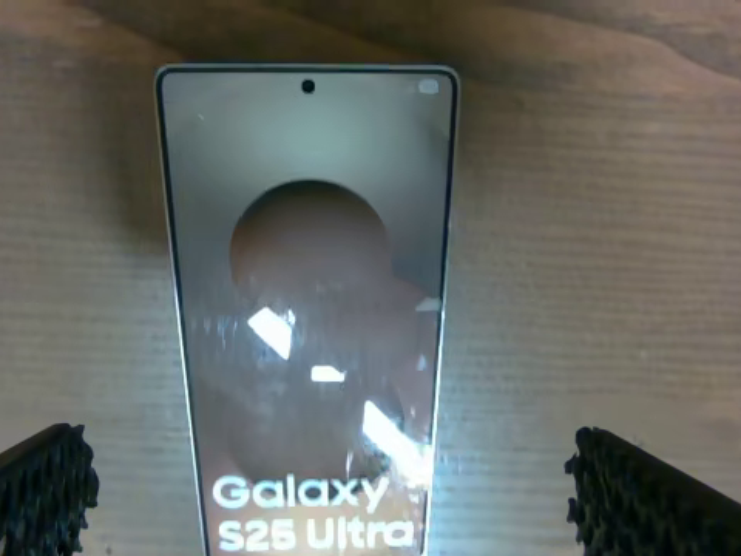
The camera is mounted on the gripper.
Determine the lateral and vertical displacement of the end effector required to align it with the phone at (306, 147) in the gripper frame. Move 0.9 centimeters to the left and 4.6 centimeters up.
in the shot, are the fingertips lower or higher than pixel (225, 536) In the shot, the fingertips appear higher than pixel (225, 536).
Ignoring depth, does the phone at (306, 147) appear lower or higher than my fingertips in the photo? In the photo, the phone at (306, 147) appears higher than the fingertips.
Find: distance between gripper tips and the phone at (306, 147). 7.6 centimeters in a straight line.
